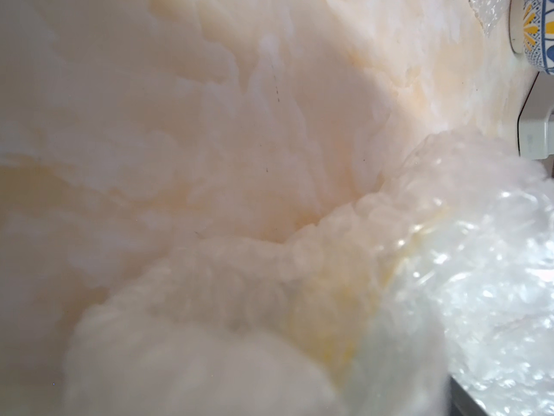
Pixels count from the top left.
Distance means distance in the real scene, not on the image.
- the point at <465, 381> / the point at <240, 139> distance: 10 centimetres
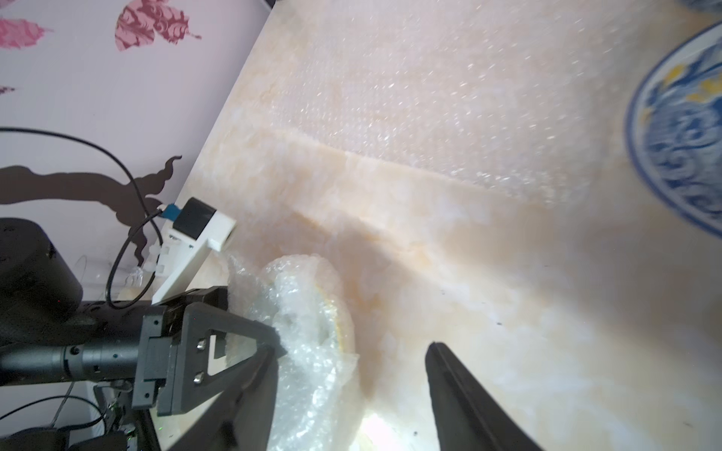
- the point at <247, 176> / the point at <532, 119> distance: 39 centimetres
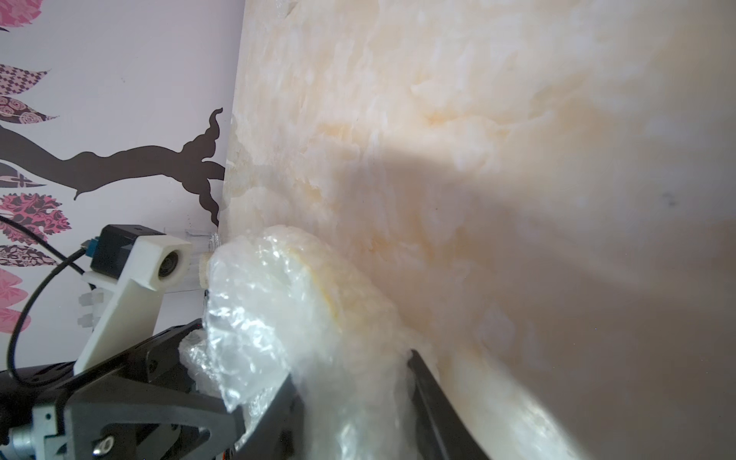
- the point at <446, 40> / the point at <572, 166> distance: 8 centimetres
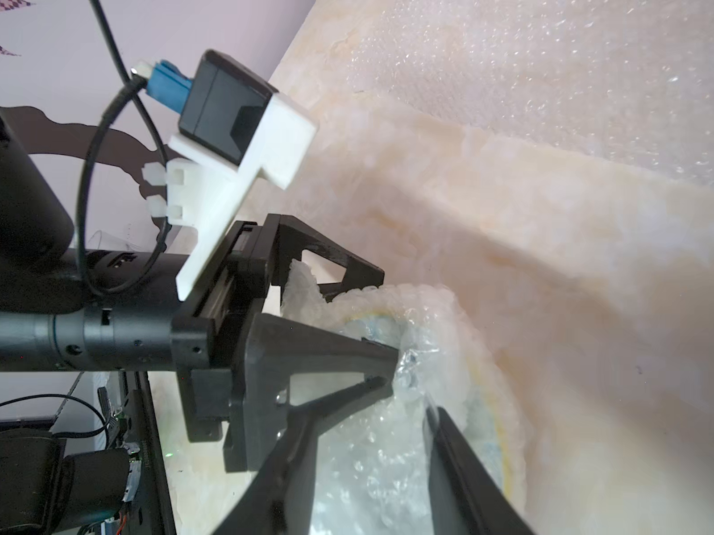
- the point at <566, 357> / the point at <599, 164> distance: 11 centimetres
